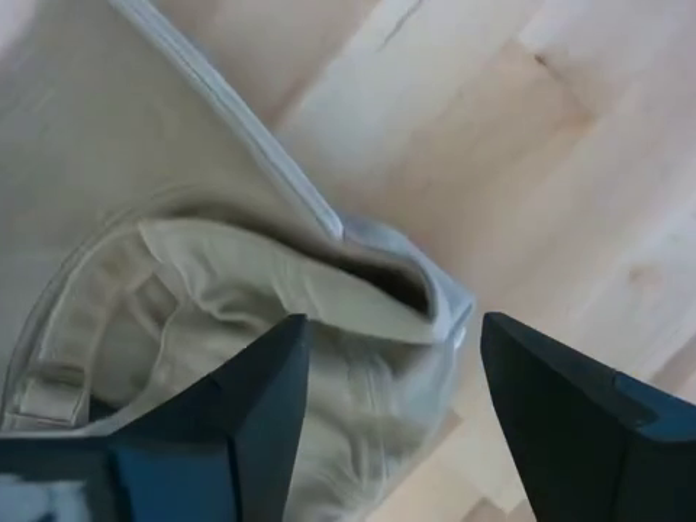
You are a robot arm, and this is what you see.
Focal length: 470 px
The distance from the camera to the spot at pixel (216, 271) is 7 inches.
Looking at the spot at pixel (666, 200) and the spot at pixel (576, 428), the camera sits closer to the spot at pixel (576, 428).
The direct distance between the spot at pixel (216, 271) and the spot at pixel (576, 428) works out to 5 inches.
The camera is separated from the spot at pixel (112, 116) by 7 inches.
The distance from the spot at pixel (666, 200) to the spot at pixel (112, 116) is 8 inches.
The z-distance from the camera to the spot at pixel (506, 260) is 7 inches.
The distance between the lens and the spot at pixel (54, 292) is 7 inches.
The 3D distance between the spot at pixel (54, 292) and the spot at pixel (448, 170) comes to 6 inches.
